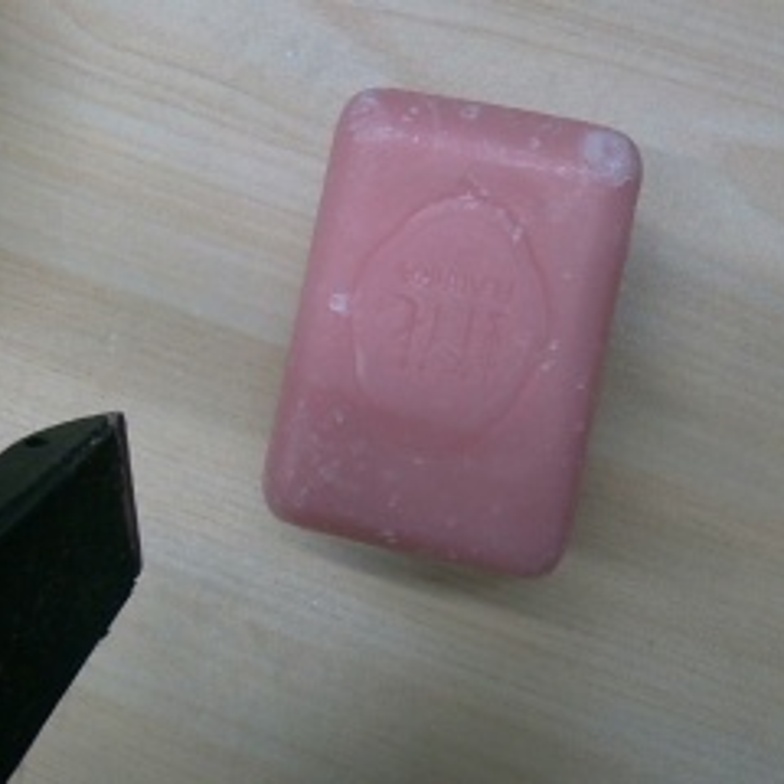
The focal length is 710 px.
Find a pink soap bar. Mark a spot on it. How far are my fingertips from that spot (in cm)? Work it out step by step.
Where the fingertips would meet: pixel (473, 432), depth: about 11.2 cm
Pink soap bar: pixel (478, 194), depth: about 11.5 cm
Forward = object depth - fingertip depth = 11.5 - 11.2 = 0.3 cm
Right of the fingertips: about 0.1 cm
Down from the fingertips: about -3.8 cm
Straight-line distance = sqrt(forward^2 + right^2 + down^2) = sqrt(0.3^2 + 0.1^2 + (-3.8)^2) = 3.8 cm
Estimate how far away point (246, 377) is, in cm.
14.8
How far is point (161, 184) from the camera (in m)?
0.150
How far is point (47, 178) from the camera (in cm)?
15.2
